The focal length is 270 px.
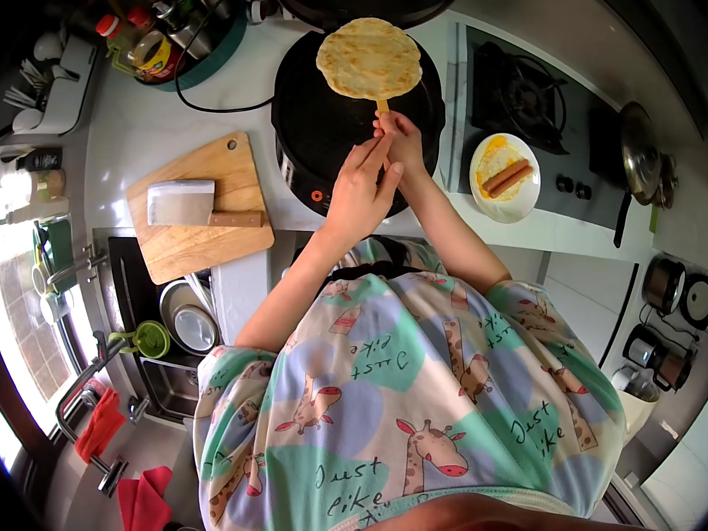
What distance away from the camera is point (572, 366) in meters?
0.179

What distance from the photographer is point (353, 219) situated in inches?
12.94

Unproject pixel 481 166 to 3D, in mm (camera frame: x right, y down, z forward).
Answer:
(277, -217, 522)

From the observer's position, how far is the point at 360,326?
26.5 centimetres

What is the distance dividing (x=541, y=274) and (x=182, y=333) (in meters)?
2.029

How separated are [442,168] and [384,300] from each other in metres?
0.382

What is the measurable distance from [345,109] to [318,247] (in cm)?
28.2

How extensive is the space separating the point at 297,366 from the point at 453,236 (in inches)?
10.43

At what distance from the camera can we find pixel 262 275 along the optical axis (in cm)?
57.8

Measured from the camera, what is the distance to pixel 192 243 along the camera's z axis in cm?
52.1

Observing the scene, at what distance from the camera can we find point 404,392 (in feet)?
0.648

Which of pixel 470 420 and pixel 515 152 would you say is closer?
pixel 470 420

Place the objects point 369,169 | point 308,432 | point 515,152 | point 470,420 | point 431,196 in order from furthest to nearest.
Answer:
point 515,152
point 431,196
point 369,169
point 308,432
point 470,420

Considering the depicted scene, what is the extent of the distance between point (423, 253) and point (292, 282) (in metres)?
0.242

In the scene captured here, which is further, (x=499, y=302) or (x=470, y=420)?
(x=499, y=302)

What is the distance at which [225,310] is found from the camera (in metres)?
0.595

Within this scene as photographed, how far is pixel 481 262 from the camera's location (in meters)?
0.351

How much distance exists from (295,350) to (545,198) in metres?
0.815

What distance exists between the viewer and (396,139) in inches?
14.33

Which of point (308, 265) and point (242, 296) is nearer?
point (308, 265)

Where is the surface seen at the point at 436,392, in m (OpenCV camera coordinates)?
(0.063, 0.099, 0.190)

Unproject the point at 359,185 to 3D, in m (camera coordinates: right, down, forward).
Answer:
(0.006, -0.096, 0.320)

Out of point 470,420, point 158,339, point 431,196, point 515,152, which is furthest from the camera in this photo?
point 158,339
